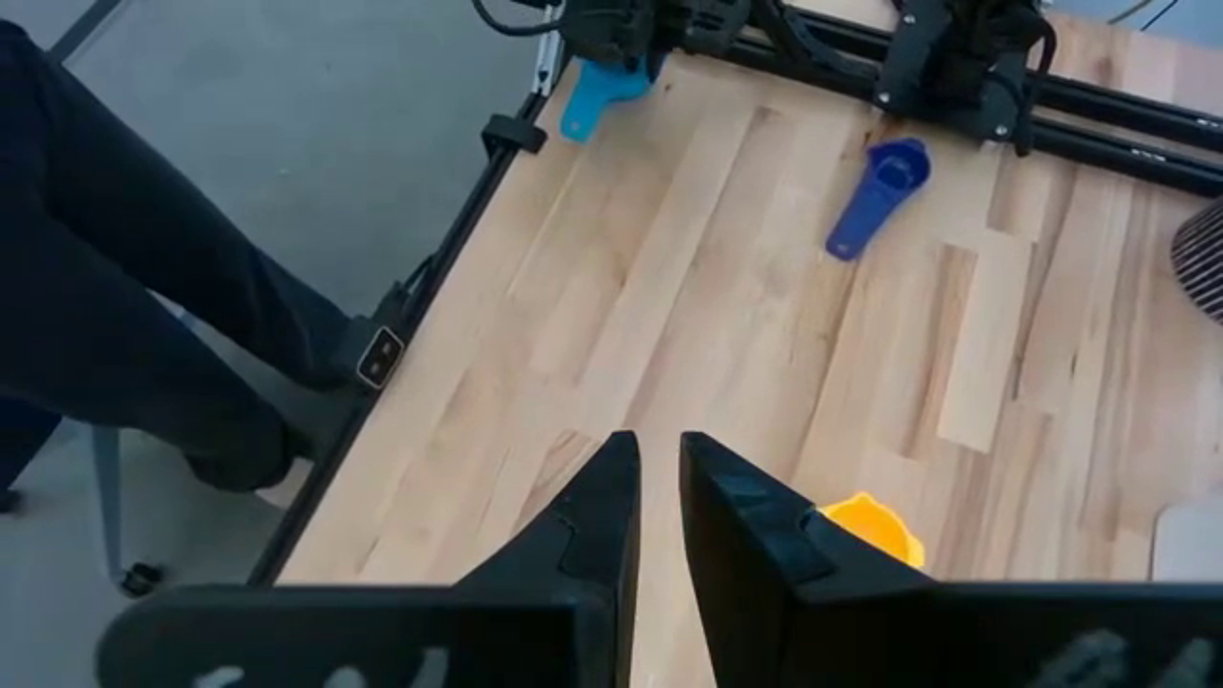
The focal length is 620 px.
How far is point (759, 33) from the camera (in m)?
0.62
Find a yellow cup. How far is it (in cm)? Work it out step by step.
Pixel: (860, 515)
Edges: (843, 502), (923, 554)
Span in pixels = sqrt((923 - 843)^2 + (554 - 502)^2) = 95 px
Physical span: about 6.3 cm
Depth = focal length * physical span / span in pixels = 620 * 6.3 / 95 = 41.1 cm
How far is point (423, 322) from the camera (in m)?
0.53
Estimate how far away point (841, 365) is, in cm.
50.9
